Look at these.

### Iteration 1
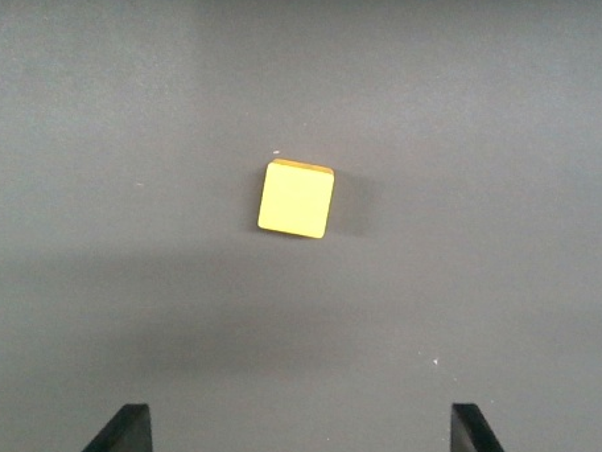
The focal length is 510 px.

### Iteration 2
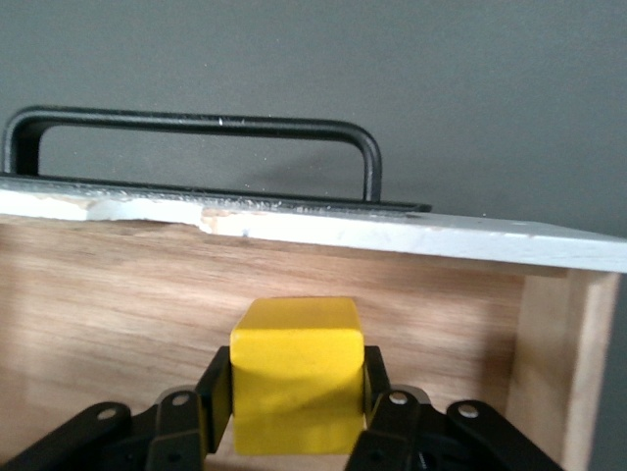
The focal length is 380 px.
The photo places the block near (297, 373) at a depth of 13.9 cm.
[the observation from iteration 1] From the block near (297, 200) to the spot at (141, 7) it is 19.7 cm.
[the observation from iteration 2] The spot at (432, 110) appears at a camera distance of 27.8 cm.
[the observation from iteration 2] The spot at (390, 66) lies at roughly 27.6 cm from the camera.
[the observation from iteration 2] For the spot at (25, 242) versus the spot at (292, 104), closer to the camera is the spot at (25, 242).
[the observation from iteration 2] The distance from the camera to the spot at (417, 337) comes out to 19.9 cm.
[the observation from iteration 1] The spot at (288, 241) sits 43.8 cm from the camera.
